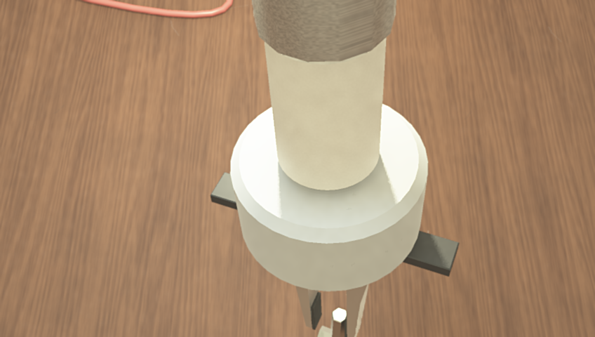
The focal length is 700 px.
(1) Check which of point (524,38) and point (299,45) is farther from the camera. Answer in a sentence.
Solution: Point (524,38), it's more distant.
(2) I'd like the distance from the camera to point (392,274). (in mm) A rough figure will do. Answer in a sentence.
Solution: I'd estimate 575 millimetres.
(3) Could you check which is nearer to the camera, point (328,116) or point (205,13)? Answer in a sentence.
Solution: Point (328,116) is in front.
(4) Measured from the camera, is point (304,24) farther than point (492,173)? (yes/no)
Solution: No.
